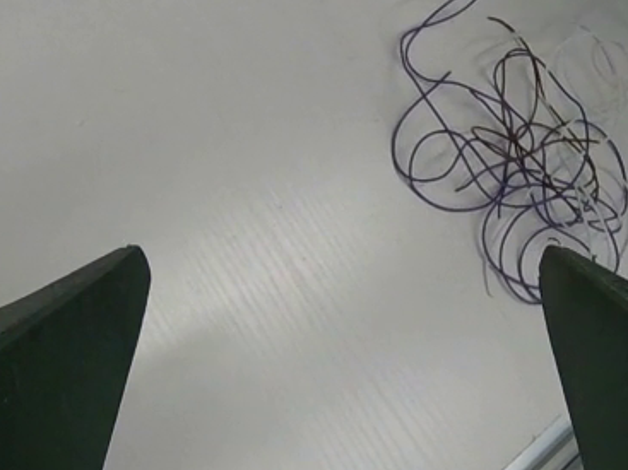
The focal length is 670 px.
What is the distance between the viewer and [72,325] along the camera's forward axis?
114mm

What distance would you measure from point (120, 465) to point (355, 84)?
0.256 m

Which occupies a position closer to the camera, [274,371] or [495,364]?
[274,371]

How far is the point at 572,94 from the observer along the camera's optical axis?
47.7 centimetres

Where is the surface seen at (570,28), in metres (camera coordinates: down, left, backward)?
(-0.156, -0.194, -0.487)

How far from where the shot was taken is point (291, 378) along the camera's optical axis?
384 mm

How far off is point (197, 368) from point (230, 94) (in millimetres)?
158

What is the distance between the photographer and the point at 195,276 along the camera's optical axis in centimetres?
37.6

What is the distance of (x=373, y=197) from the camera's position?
416 millimetres

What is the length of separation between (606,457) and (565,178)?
1.250ft

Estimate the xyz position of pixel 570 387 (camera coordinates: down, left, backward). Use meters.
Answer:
(0.030, -0.050, -0.131)

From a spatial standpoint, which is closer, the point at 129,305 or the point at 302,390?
the point at 129,305

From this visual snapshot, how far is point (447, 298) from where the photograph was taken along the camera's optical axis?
42.1 cm

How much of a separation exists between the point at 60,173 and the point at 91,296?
0.263m

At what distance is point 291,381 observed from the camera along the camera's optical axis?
1.260 ft

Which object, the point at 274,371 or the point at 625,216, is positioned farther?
the point at 625,216

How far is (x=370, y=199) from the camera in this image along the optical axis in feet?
1.363

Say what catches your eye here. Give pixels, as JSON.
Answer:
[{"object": "cables", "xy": [515, 154]}]
